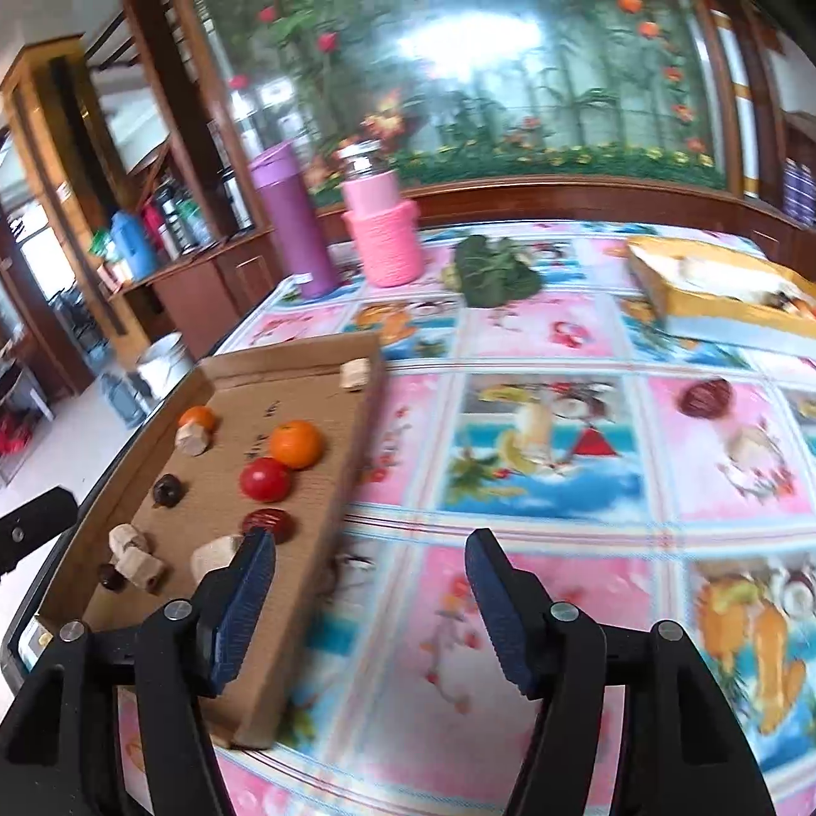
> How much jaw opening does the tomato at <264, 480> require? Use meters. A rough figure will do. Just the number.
0.03
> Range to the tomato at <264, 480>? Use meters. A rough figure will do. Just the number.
0.24
